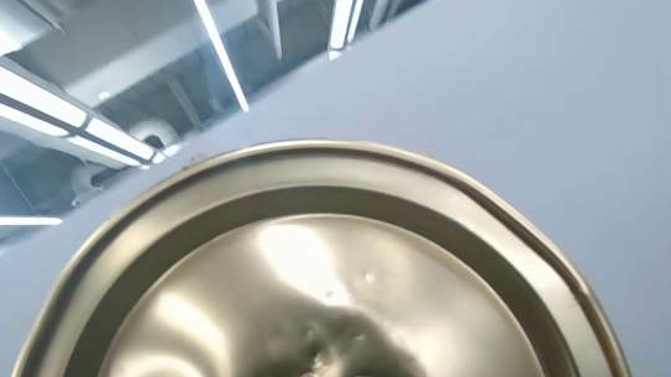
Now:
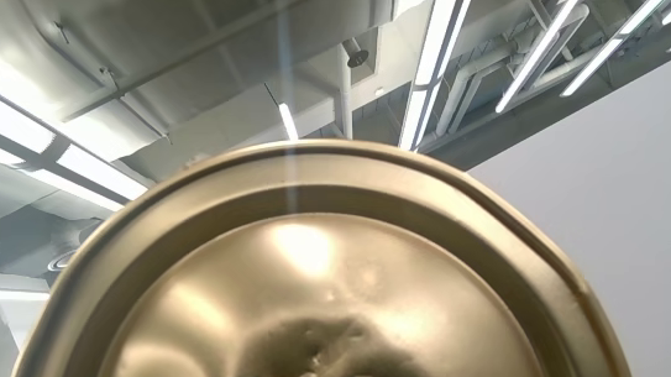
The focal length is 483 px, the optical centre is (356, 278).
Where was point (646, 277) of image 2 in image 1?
[579, 169]
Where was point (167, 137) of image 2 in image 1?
[61, 29]
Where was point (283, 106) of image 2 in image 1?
out of view
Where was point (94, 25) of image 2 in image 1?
out of view
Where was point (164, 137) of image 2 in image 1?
[58, 29]
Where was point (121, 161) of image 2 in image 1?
[9, 58]
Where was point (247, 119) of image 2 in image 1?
[157, 9]
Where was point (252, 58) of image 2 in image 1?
out of view
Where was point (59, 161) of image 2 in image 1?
out of view
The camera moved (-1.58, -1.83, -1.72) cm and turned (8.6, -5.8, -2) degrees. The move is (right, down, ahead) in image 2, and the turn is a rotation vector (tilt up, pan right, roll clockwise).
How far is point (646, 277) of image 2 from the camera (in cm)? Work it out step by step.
Same point in image 1: (579, 169)
Lens distortion: small
Without the rotation = (579, 169) rotated by (-8.6, 5.8, 2) degrees = (638, 248)
Shift in y = 248 - 277 = -29 px
Pixels from centre = 248 - 278 = -30 px
Depth = (focal length * move down - pixels from centre * move ahead) / shift = (483 * (-1.83) - (-30) * (-1.72)) / (-29) = (-883.89 - 51.6) / (-29) = -935.49 / (-29) = 32.3 cm
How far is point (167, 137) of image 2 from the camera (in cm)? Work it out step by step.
Same point in image 1: (61, 29)
Lens distortion: small
Without the rotation = (61, 29) rotated by (-8.6, 5.8, 2) degrees = (146, 117)
Shift in x = 146 - 167 = -21 px
Pixels from centre = 146 - 356 = -210 px
Depth = (focal length * move right - pixels from centre * move ahead) / shift = (483 * (-1.58) - (-210) * (-1.72)) / (-21) = (-763.14 - 361.2) / (-21) = -1124.34 / (-21) = 53.5 cm
